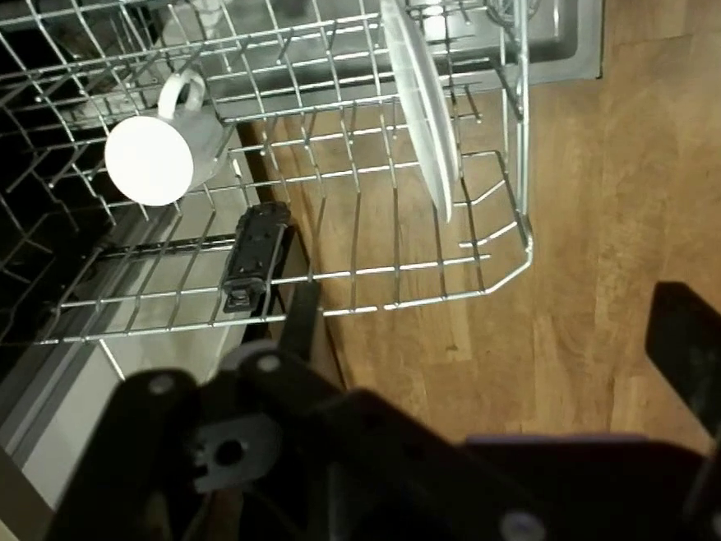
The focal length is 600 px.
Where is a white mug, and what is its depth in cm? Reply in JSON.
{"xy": [166, 153], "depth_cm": 53.9}
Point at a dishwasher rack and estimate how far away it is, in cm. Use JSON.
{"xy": [64, 264], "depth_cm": 65.7}
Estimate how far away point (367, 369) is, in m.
1.68
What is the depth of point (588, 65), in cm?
93.5
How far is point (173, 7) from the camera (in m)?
0.54
